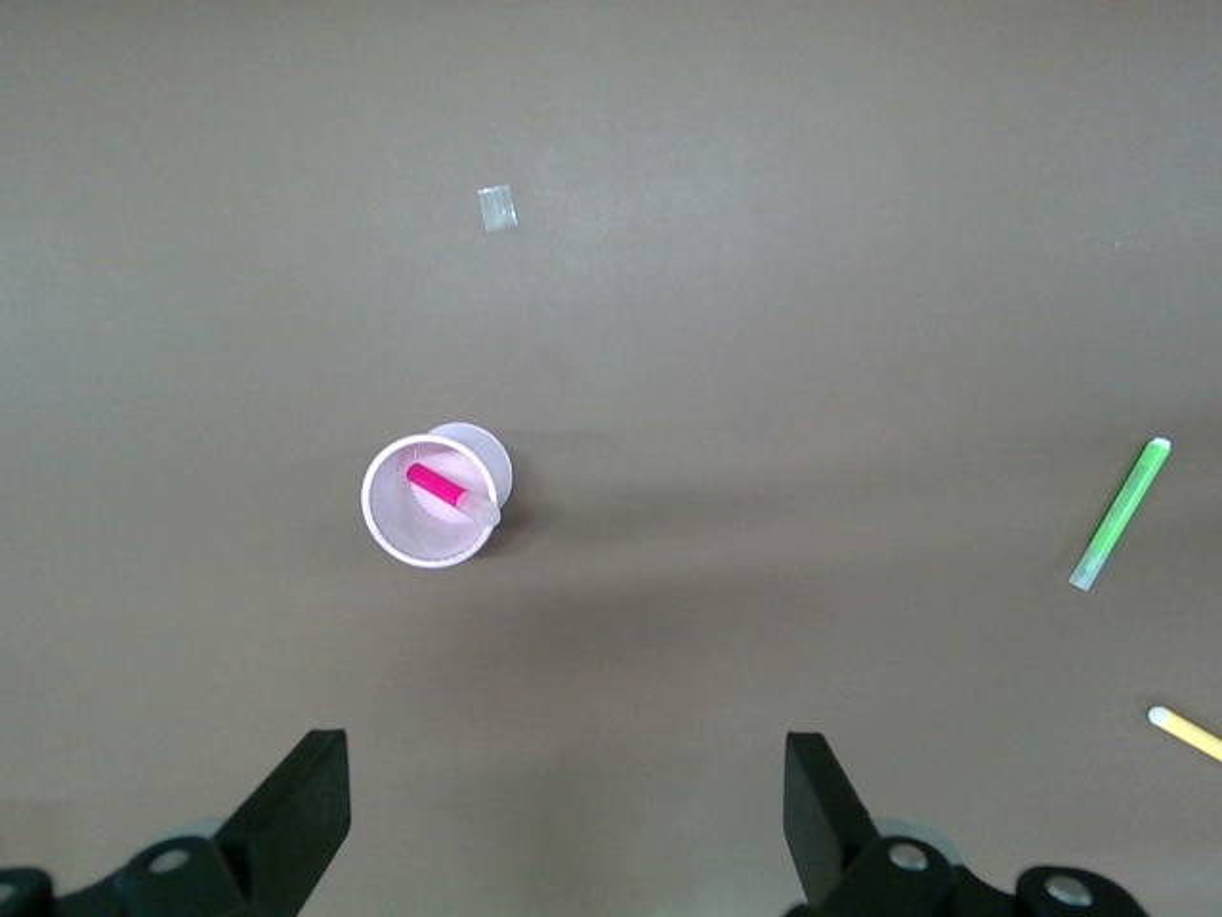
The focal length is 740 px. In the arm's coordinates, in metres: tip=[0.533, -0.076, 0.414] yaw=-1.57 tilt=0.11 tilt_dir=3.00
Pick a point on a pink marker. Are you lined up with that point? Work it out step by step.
Pink marker: pixel (478, 507)
Spot straight below the gripper: (611, 438)
Gap right in the picture: about -0.086 m
Gap up in the picture: about -0.026 m
Picture right, in the arm's axes = (cos(yaw), sin(yaw)) = (cos(-1.57), sin(-1.57)) = (0.001, -1.000)
Picture up, in the arm's axes = (-sin(yaw), cos(yaw)) = (1.000, 0.001)
Move = gap right * picture right + gap up * picture up = -0.086 * (0.001, -1.000) + (-0.026) * (1.000, 0.001) = (-0.026, 0.086) m
Goal = tip + move = (0.533, -0.076) + (-0.026, 0.086) = (0.507, 0.010) m
Distance to move = sqrt((-0.026)^2 + 0.086^2) = 0.090 m
Lined up (within 0.02 m)? 0.090 >= 0.02, so no
